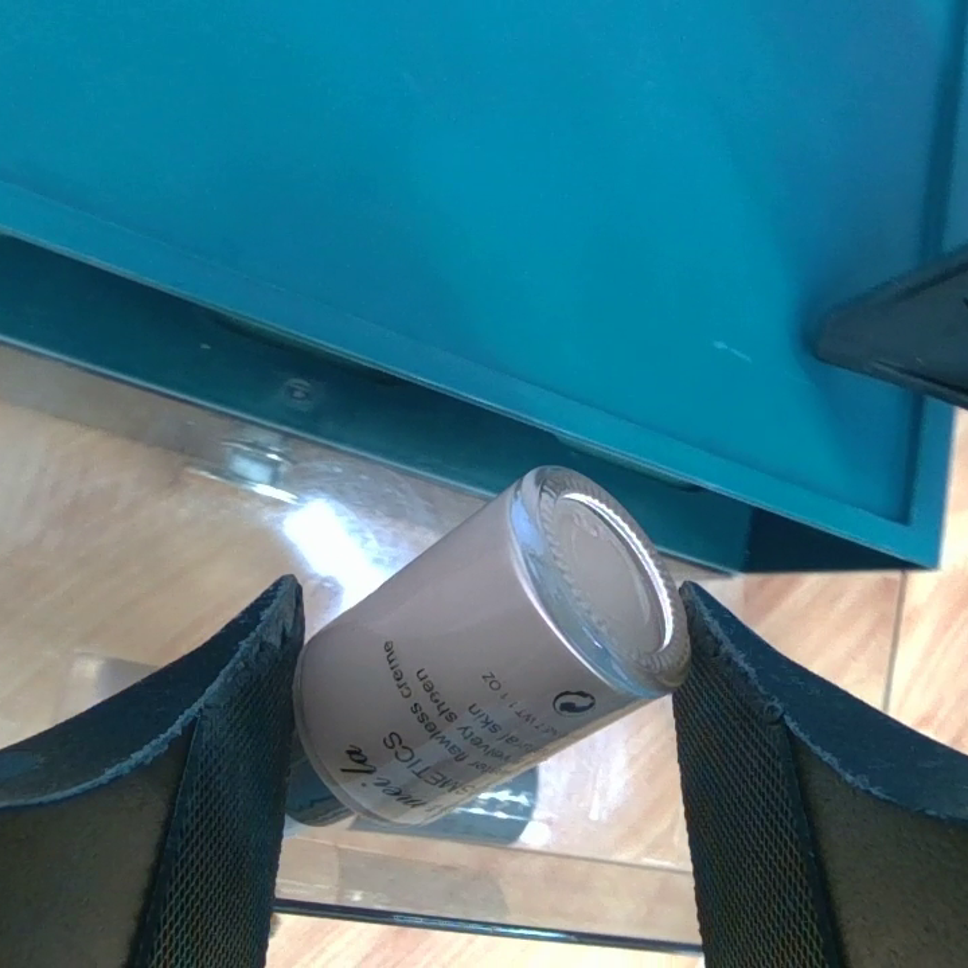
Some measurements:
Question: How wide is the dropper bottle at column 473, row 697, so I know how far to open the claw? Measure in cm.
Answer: About 3.3 centimeters.

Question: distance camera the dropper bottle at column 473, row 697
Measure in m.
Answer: Somewhere near 0.117 meters.

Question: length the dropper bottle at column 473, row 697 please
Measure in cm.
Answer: Somewhere around 6.1 centimeters.

